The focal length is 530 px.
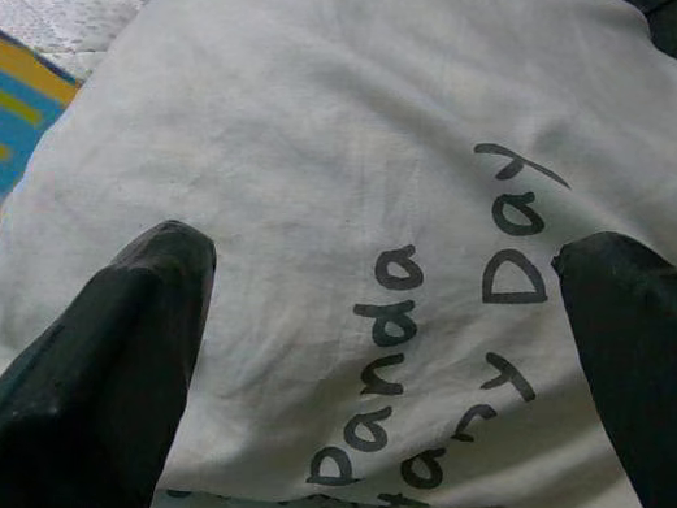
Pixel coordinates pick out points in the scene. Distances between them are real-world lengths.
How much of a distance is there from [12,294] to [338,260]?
0.116 meters

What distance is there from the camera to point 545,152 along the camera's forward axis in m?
0.171

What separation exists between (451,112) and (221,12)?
107mm

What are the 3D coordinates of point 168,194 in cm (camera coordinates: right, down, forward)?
(-5.6, -2.0, 17.5)

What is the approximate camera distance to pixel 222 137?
178 mm

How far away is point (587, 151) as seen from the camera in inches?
6.79

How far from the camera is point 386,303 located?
16.8 centimetres

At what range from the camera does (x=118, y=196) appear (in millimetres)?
177

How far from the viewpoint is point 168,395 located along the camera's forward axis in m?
0.078

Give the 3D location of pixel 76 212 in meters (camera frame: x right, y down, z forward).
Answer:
(-0.089, -0.014, 0.180)

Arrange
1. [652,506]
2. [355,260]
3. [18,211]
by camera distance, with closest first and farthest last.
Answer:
1. [652,506]
2. [355,260]
3. [18,211]

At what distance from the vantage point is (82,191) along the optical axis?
0.593 ft

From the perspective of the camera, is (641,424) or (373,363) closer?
(641,424)

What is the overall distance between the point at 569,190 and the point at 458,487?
0.108 metres

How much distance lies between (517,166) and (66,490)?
150 mm

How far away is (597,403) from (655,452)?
17mm

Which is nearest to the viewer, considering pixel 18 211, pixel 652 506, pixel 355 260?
pixel 652 506

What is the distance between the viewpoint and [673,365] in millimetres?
69

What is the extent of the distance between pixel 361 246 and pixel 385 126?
0.041 meters

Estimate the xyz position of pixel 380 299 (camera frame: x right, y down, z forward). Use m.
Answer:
(0.013, 0.014, 0.168)

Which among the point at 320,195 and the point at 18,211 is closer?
the point at 320,195

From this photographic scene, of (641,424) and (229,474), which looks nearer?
(641,424)

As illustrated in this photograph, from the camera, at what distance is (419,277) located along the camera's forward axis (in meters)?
0.168
